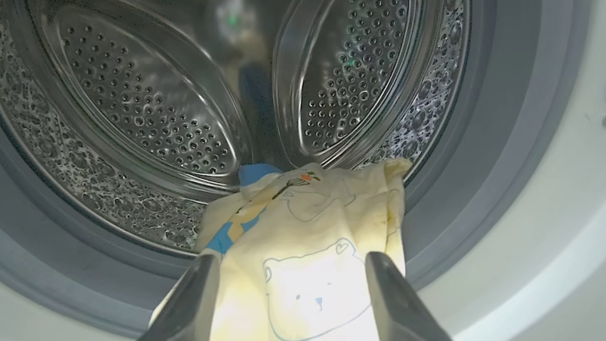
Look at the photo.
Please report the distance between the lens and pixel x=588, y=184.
About 7.5 in.

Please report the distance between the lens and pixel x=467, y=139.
About 8.6 in.

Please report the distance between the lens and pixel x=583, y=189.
About 7.6 in.

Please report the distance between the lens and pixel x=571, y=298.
About 8.6 in.

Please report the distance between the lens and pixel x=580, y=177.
About 7.5 in.

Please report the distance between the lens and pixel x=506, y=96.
About 7.7 in.

